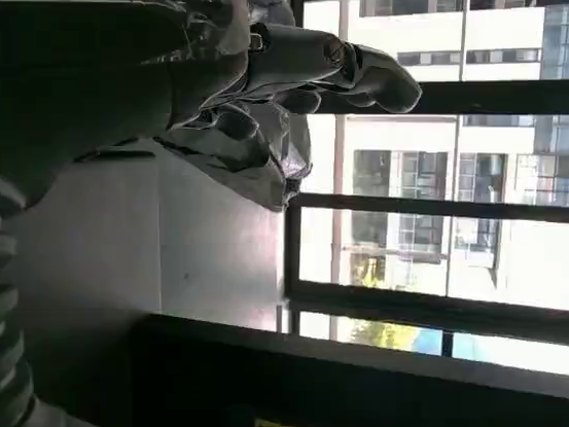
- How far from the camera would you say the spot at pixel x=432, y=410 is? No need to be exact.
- About 29 centimeters from the camera.
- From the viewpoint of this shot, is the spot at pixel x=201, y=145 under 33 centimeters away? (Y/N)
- Y
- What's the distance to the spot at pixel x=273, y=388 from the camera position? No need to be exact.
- Depth: 33 centimeters.
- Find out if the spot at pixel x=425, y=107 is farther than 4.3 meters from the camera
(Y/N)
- N
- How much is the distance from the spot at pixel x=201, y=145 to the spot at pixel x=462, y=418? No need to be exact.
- They're about 24 centimeters apart.
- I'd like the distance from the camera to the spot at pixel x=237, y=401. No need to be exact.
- Roughly 34 centimeters from the viewpoint.
